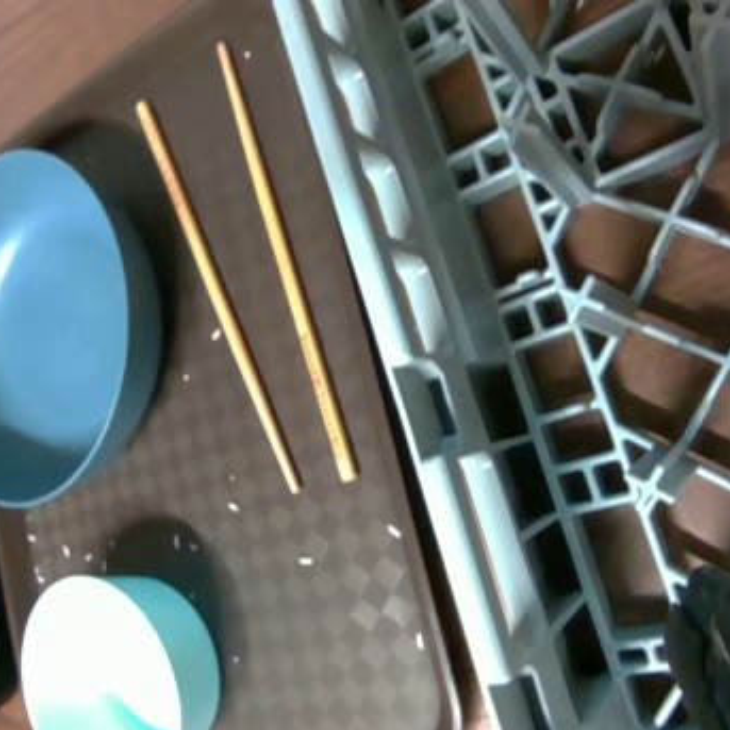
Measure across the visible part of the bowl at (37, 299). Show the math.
Real size: about 19.7 cm
Opposite edges: (38, 152), (38, 501)
Apparent size = 501 - 152 = 349 px
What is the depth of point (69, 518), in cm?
43.6
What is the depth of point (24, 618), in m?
0.460
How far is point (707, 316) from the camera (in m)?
0.248
